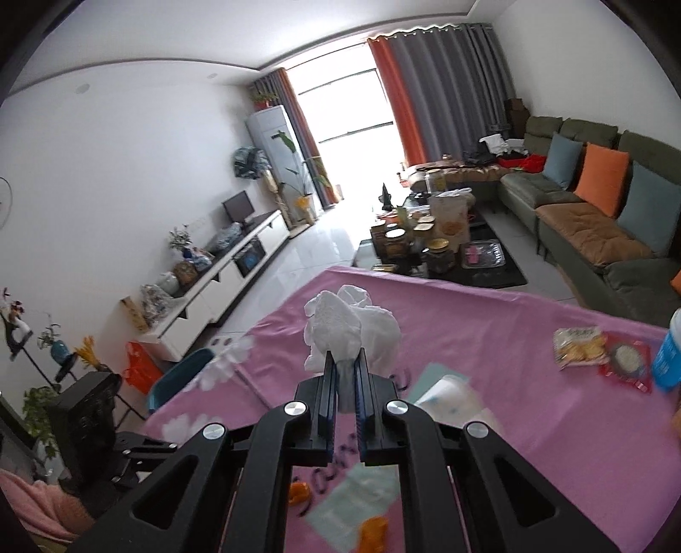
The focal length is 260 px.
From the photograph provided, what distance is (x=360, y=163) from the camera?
11.731 ft

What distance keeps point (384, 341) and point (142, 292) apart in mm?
2057

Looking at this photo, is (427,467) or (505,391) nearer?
(427,467)

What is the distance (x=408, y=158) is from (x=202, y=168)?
2.554 meters

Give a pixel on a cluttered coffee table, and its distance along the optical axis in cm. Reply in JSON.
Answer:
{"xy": [439, 251], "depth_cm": 87.7}

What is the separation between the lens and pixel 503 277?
2.526 ft

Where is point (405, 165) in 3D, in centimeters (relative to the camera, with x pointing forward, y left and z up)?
(316.7, -86.3, 174.4)

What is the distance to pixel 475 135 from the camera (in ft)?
8.657

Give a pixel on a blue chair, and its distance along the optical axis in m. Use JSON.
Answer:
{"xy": [183, 374], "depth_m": 0.485}

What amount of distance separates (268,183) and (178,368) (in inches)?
117.18

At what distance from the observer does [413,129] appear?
9.278ft

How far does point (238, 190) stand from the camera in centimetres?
273.3

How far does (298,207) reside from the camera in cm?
327.2

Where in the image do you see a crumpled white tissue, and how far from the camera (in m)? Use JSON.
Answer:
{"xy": [351, 330], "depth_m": 0.117}

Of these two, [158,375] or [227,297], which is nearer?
[158,375]

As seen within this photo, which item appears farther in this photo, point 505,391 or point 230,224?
point 230,224

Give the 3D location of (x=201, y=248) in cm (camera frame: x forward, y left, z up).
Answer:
(218.5, 132.4, 43.4)

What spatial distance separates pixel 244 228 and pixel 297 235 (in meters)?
0.715

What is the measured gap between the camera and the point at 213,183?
2.356 meters

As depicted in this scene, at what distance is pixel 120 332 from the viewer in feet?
4.389
